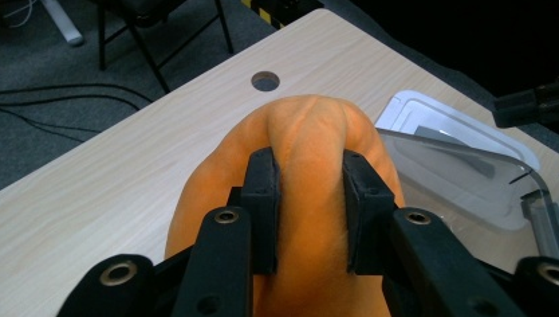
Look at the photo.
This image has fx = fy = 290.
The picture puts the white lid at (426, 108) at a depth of 49.3 cm.
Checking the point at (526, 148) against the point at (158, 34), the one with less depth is the point at (526, 148).
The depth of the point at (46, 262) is 34.1 cm.
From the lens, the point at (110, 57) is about 140.1 cm away.
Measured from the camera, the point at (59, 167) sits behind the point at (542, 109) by 8.1 cm.
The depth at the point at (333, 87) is 51.1 cm.
